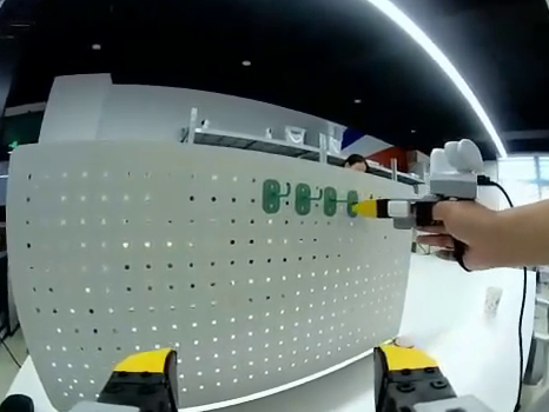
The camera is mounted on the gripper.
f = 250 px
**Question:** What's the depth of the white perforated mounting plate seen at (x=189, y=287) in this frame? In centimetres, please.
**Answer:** Approximately 27.2cm.

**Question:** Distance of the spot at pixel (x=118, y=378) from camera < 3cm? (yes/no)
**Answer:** No.

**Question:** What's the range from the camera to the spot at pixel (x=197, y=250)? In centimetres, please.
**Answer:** Approximately 27.9cm.

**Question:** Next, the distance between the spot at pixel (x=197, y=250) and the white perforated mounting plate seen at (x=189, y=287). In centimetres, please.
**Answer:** Approximately 4.7cm.

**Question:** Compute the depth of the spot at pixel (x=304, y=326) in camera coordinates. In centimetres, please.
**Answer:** Approximately 35.5cm.

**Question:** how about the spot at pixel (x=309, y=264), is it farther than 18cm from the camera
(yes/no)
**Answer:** Yes.

